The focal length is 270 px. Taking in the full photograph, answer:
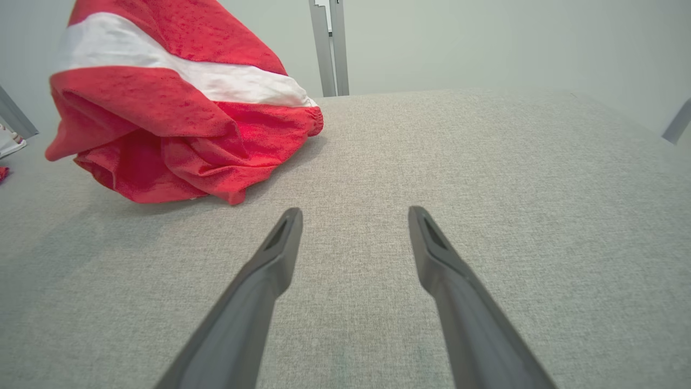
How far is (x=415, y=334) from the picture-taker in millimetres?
163

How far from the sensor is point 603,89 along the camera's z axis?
71.1 cm

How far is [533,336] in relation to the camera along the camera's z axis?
157 millimetres

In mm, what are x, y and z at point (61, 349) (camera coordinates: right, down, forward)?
(-200, 109, 174)

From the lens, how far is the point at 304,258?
203mm

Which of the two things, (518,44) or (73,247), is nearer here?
(73,247)

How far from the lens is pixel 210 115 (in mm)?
217

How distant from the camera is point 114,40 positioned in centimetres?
17.7

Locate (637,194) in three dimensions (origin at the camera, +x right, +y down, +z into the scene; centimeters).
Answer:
(26.4, 0.0, 22.8)

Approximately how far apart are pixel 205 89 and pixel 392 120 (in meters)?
0.22

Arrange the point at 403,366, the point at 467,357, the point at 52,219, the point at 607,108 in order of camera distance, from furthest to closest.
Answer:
the point at 607,108 > the point at 52,219 > the point at 403,366 > the point at 467,357

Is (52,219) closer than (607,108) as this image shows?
Yes

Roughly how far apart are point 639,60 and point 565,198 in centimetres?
80.1

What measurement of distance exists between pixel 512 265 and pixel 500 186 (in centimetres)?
8.4

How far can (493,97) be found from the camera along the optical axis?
40.3 centimetres

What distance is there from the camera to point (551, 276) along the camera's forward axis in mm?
181

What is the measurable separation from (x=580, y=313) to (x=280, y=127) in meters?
0.28

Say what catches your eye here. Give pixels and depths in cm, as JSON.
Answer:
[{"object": "garment", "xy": [172, 108], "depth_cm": 20.1}]
